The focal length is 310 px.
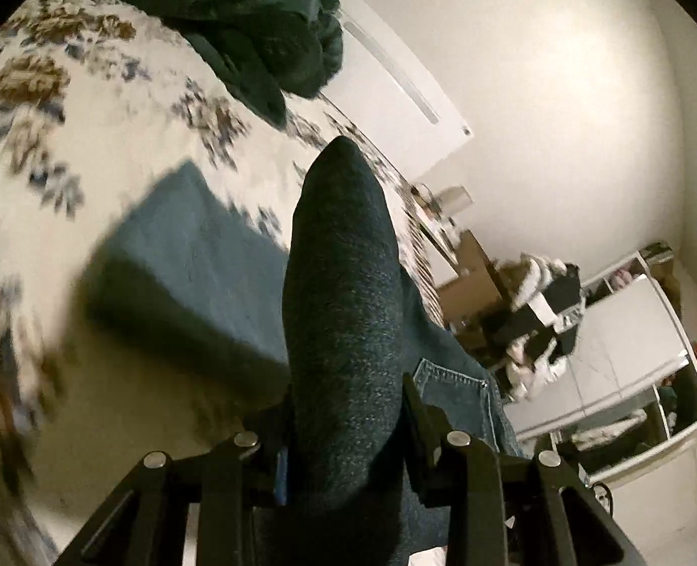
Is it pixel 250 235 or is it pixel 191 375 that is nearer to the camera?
pixel 191 375

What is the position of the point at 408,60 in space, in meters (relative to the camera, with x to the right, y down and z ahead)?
(0.273, -1.048, 1.125)

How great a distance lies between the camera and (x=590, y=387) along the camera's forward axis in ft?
5.668

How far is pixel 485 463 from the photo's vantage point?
0.203 feet

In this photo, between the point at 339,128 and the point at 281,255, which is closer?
the point at 281,255

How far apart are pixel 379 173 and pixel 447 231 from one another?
0.789 meters

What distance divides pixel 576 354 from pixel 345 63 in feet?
8.530

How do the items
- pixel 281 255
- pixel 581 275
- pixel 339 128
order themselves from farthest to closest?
pixel 581 275 → pixel 339 128 → pixel 281 255

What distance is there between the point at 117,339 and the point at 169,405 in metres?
0.076

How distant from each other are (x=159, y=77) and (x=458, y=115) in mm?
1401

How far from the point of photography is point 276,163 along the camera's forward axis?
22.27 inches

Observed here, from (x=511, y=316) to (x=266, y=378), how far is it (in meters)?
1.646

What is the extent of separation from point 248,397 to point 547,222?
222.9 centimetres

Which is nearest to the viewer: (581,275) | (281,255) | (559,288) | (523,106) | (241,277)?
(241,277)

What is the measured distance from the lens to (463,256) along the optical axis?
1.804 m

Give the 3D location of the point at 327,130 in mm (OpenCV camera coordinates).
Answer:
(-71, -510, 920)

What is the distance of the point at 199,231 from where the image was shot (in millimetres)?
294

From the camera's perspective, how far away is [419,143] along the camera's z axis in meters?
1.413

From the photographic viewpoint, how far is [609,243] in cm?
188.3

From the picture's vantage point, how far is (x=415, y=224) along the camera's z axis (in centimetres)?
116.0

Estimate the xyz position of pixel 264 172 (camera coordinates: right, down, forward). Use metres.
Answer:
(-0.154, -0.204, 0.519)

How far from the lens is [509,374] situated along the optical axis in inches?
59.57

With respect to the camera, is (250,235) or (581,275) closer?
(250,235)
